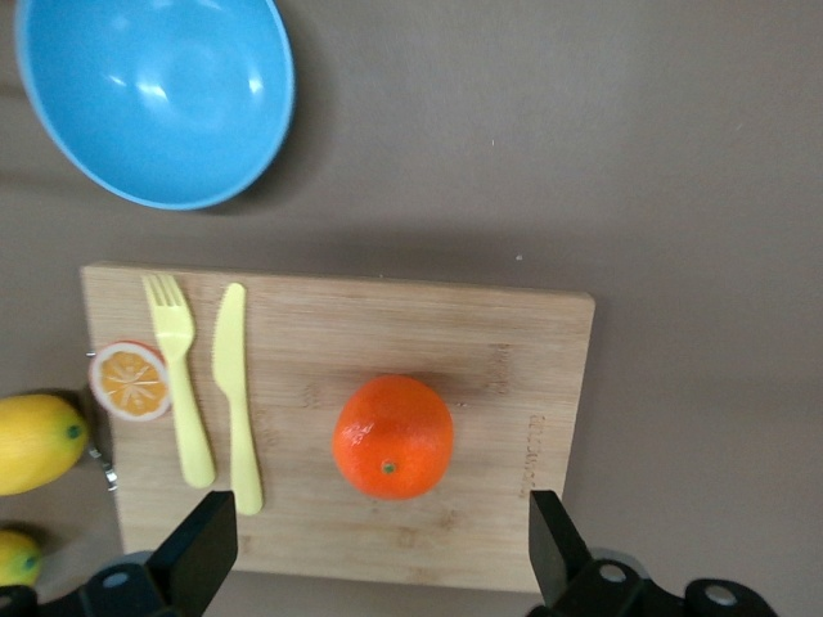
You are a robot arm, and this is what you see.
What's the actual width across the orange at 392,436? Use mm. about 72 mm
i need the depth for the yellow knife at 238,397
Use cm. about 33.8 cm
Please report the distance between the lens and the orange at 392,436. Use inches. about 11.2 in
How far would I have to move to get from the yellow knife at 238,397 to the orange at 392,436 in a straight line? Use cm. about 12.1 cm
